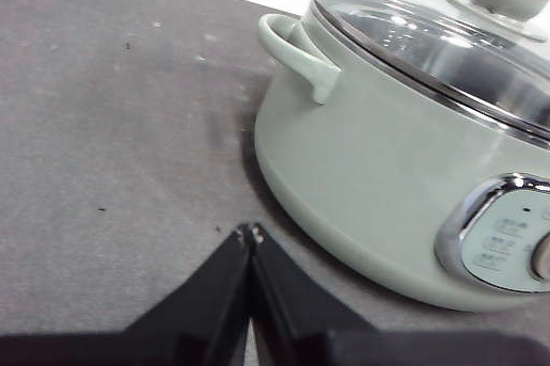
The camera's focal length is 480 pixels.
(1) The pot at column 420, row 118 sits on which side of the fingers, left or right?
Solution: right
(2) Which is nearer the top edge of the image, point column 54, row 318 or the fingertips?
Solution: the fingertips
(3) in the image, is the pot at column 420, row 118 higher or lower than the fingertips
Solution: higher
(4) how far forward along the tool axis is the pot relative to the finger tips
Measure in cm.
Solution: 12.7
